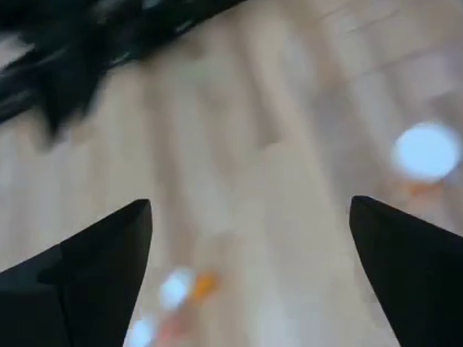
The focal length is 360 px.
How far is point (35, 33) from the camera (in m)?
0.296
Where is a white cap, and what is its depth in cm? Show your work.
Location: (428, 152)
Edges: (406, 130), (449, 172)
Apparent span = sqrt((449 - 406)**2 + (172 - 130)**2) = 60 px
True span ~ 4.7 cm
Distance from the camera = focal length * true span / apparent span = 360 * 4.7 / 60 = 28.2 cm
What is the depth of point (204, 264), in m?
0.397
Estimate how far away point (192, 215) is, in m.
0.422
